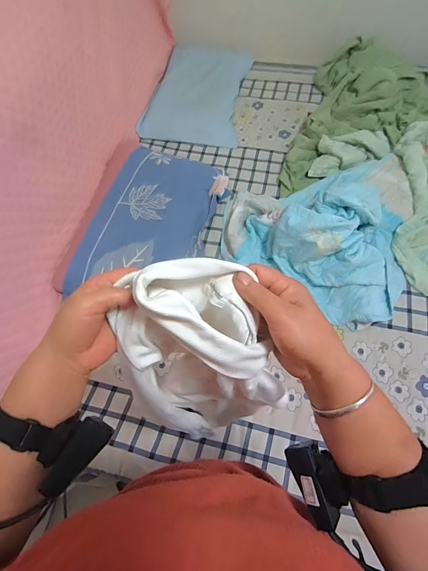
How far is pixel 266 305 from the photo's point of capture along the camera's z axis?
278mm

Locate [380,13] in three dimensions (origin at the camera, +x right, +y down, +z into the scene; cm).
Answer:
(86.7, -141.7, 158.9)

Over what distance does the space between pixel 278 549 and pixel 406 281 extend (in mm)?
1003

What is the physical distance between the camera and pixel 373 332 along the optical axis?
0.933m

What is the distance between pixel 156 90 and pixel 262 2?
2.719 ft

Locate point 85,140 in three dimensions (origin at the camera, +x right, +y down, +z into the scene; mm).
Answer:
(-436, -494, 1036)

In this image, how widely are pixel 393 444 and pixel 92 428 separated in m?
0.271

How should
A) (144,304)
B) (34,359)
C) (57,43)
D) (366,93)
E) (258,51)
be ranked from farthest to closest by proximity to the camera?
(258,51) > (366,93) > (57,43) > (34,359) > (144,304)

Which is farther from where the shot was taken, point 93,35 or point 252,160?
point 252,160

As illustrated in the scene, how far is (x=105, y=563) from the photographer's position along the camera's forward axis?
194 millimetres

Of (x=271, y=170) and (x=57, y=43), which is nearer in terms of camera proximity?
(x=57, y=43)

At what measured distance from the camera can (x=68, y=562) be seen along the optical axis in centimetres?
19.4

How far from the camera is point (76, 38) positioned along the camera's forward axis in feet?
3.176

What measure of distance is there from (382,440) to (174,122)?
1444mm

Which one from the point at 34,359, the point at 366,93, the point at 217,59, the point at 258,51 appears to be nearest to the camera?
the point at 34,359

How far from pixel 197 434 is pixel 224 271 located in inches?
19.92

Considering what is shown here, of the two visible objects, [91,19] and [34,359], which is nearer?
[34,359]

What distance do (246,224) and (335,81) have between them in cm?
89.2

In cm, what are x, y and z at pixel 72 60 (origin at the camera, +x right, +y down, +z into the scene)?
(-44.2, -70.5, 95.5)

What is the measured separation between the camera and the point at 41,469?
278 millimetres

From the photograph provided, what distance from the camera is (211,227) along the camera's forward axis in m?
1.156

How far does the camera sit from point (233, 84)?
151.3 centimetres

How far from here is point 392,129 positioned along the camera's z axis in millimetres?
1193
